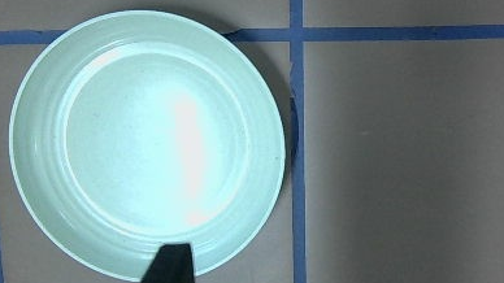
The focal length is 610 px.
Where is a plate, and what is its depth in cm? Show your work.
Location: (146, 127)
Opposite edges: (9, 145), (283, 145)
Size in pixels = 283 - 9 = 274 px
True size ≈ 19.5 cm
Distance from the camera = focal length · true size / size in pixels = 610 · 19.5 / 274 = 43.4 cm
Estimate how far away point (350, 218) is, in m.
0.462
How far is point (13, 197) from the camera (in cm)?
46.4
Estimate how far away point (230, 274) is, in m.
0.472
